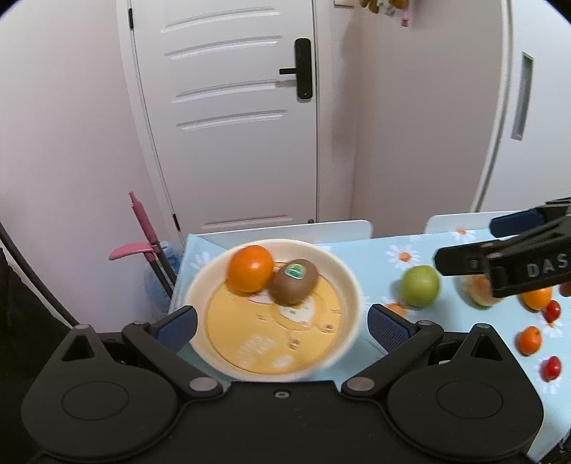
Suppose a bug flipped the camera feed horizontally. Would the large orange at [250, 268] then show up to the right or left of the green fruit at [421, 281]?

Right

If I put my fingers on the left side of the green fruit at [421, 281], from the camera's view, are they between the green fruit at [421, 281] and the large orange at [250, 268]?

Yes

